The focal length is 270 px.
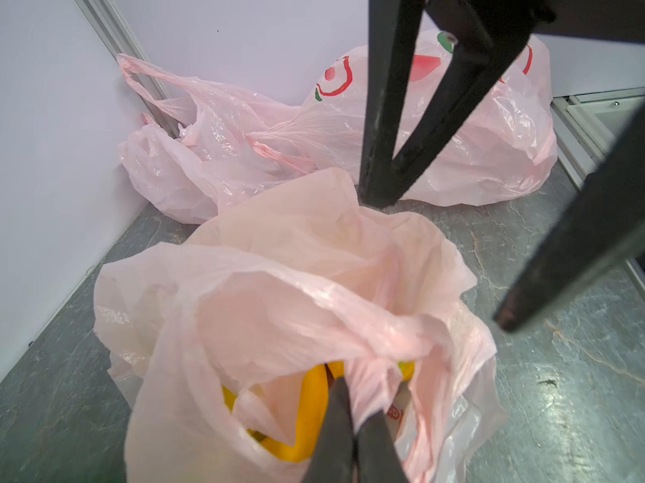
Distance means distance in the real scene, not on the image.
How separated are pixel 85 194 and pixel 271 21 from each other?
41.4 cm

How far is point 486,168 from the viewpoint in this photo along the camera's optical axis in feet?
0.994

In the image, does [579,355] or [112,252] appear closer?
[579,355]

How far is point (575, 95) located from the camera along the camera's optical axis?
0.458m

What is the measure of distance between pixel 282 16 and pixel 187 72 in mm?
226

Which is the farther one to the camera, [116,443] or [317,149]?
[317,149]

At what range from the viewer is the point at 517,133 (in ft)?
0.889

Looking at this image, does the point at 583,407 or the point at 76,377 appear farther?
the point at 76,377

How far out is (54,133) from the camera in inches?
17.75

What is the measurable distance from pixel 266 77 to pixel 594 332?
610 millimetres

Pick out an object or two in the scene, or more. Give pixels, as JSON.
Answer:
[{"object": "banana", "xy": [313, 401]}]

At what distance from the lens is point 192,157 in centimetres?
39.3

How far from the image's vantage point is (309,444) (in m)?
0.110

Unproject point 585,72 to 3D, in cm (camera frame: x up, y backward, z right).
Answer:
(28.3, -43.6, 46.9)

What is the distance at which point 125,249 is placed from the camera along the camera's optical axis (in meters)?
0.474

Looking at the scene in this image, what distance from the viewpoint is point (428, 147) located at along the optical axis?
3.52 inches

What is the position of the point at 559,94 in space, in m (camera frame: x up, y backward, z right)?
(0.260, -0.467, 0.448)

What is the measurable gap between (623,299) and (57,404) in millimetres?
598
